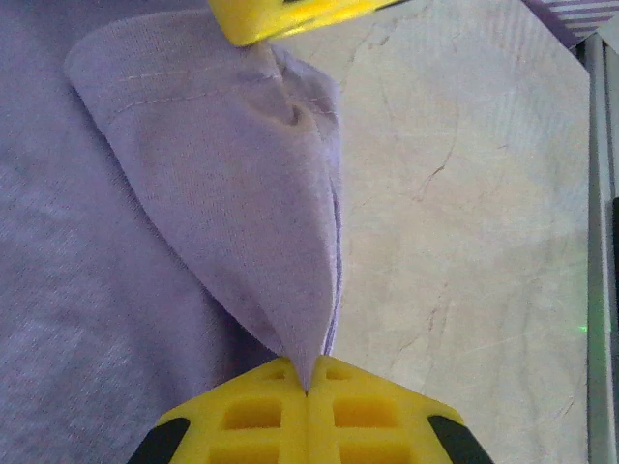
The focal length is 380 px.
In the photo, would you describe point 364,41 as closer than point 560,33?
Yes

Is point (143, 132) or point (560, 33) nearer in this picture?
point (143, 132)

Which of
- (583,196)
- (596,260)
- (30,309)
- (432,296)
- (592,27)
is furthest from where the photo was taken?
(592,27)

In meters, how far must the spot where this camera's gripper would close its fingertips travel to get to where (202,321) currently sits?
0.032

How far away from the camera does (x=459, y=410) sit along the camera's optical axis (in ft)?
0.455

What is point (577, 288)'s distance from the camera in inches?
8.08

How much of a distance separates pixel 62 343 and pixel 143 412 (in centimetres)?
2.5

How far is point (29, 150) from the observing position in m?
0.099

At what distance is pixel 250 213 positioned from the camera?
0.099 metres

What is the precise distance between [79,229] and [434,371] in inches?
4.93

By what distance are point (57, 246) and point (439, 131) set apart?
172mm

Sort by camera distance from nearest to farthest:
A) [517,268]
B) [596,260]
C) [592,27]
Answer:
[517,268] → [596,260] → [592,27]

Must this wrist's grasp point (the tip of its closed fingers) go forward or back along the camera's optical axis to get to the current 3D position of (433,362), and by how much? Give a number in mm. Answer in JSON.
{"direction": "forward", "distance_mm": 47}

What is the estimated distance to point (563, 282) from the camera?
0.657 feet

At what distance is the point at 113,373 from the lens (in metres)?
0.091

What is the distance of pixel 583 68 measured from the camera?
32.8 cm

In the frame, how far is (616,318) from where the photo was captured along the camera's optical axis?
0.207 meters

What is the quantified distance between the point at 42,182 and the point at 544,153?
10.45 inches

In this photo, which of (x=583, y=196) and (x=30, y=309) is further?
(x=583, y=196)

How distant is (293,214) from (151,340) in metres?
0.049

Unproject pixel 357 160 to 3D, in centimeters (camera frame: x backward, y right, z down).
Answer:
(-15.6, 2.2, -3.0)

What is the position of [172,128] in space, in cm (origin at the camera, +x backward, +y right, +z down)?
(-10.5, -3.7, -2.9)

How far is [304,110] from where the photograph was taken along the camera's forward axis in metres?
0.117

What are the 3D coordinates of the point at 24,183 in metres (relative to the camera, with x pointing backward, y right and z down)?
(-0.096, -0.071, -0.013)

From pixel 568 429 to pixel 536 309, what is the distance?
0.052m

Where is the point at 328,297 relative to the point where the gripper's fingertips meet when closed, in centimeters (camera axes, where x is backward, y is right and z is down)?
(-0.1, 0.5, -1.9)

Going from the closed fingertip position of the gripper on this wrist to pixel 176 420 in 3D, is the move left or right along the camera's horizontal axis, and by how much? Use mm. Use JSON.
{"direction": "left", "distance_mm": 22}
